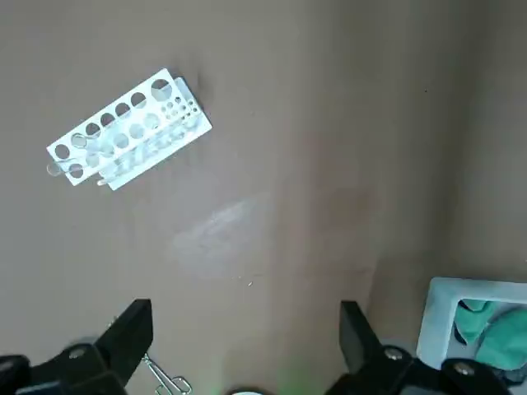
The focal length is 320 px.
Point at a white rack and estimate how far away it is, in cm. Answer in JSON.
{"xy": [125, 132], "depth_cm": 47.4}
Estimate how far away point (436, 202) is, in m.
0.593
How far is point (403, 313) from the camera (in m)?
0.650
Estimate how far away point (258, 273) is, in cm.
63.1
